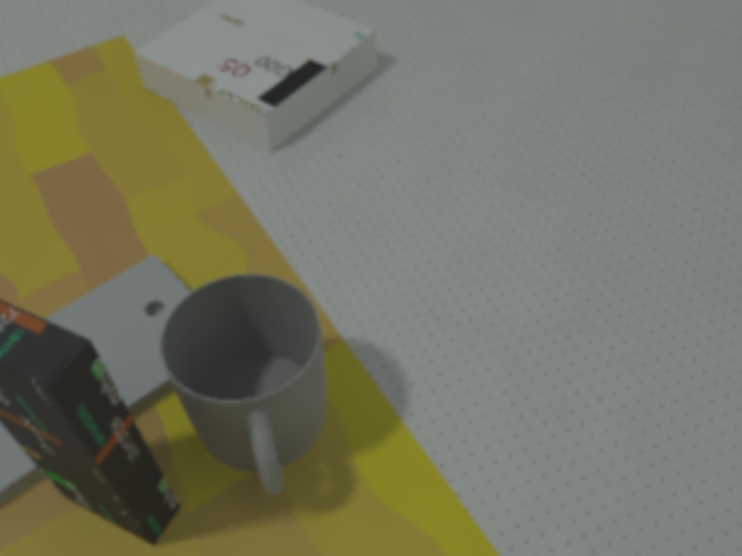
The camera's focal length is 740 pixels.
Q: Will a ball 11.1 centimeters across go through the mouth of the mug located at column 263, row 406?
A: No
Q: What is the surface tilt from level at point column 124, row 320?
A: Around 0°
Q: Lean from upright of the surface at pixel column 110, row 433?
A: Around 0°
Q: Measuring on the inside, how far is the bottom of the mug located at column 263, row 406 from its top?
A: Around 6.9 centimeters
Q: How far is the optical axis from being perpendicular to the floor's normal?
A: Around 48°
